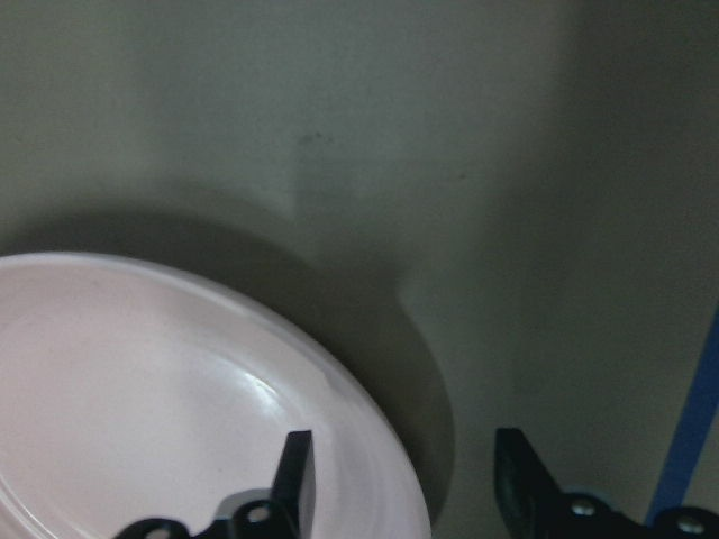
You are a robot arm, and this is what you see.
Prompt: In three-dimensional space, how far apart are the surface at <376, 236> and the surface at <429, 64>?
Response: 4.8 cm.

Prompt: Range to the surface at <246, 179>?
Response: 15.0 cm.

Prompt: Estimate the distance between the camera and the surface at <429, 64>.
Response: 13.0 cm.

